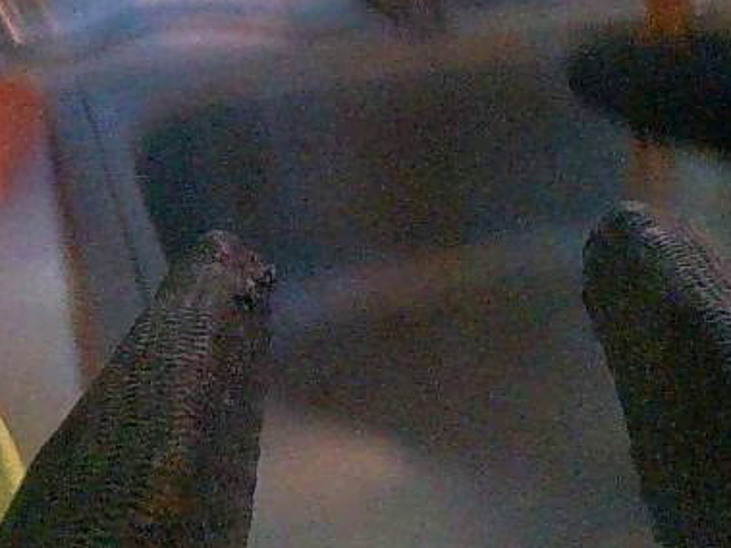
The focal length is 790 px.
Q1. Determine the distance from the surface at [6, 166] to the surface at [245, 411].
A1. 29.7cm

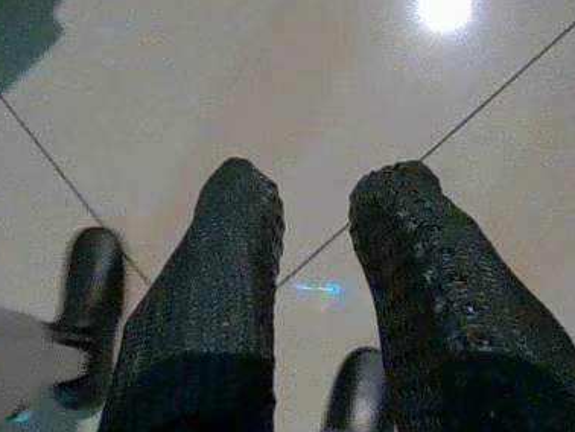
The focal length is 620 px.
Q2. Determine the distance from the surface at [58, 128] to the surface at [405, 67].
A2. 39.3cm

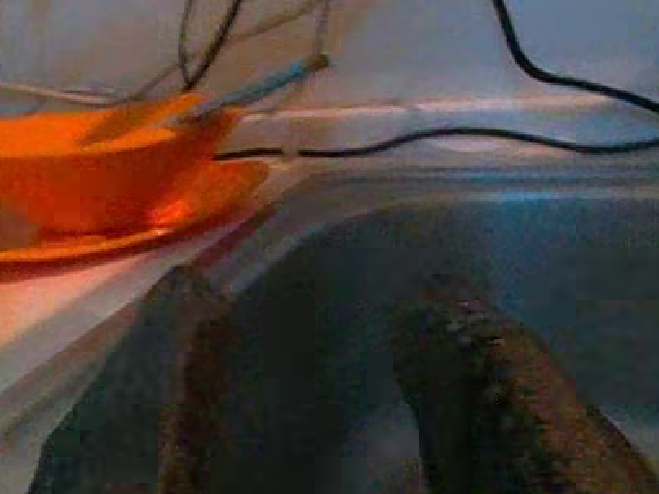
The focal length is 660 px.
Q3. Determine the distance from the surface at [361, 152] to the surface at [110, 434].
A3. 44.9cm

